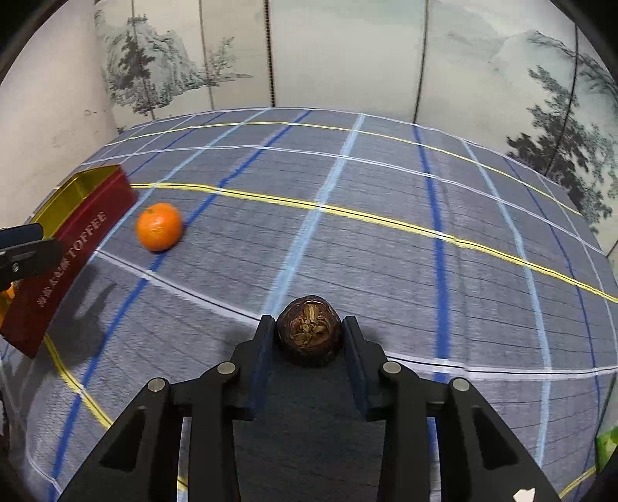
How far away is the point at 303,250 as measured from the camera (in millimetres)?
167

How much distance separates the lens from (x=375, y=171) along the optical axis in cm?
24.1

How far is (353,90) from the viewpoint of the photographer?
614 millimetres

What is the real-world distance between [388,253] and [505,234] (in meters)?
0.15

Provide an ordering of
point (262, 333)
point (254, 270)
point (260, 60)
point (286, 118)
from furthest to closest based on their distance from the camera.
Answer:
point (260, 60)
point (286, 118)
point (254, 270)
point (262, 333)

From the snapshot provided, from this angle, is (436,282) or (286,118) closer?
(436,282)

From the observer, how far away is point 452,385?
0.06m

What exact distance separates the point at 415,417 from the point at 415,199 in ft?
0.66

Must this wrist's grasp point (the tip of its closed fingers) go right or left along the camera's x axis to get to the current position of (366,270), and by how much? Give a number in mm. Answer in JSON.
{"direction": "right", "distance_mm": 39}

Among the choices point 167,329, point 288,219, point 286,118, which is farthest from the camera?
point 286,118

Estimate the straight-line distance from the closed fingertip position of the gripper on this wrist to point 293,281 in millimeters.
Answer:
34

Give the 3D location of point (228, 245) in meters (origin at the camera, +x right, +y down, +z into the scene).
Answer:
(-0.060, -0.013, 0.173)

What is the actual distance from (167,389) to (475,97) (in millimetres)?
862

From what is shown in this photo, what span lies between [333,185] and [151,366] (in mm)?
212

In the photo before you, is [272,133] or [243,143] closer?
[243,143]

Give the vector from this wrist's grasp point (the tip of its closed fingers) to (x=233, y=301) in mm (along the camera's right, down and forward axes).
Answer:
(-47, -12, 13)

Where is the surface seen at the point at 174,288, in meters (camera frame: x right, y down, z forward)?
(-0.093, 0.019, 0.148)

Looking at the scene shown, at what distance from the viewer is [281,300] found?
0.14 meters

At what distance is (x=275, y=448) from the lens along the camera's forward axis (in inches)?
3.46

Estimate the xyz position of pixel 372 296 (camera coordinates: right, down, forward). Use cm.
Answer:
(4.1, 2.1, 14.2)

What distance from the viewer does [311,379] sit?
111mm

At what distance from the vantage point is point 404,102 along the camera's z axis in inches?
23.14

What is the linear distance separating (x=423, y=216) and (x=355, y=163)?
0.11 m

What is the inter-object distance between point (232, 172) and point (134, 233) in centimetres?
12.6

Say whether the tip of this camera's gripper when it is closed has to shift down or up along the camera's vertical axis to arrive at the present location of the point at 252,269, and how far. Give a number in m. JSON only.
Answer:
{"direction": "up", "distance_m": 0.032}

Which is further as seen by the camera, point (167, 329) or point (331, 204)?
point (331, 204)

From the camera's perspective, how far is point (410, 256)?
0.530 ft
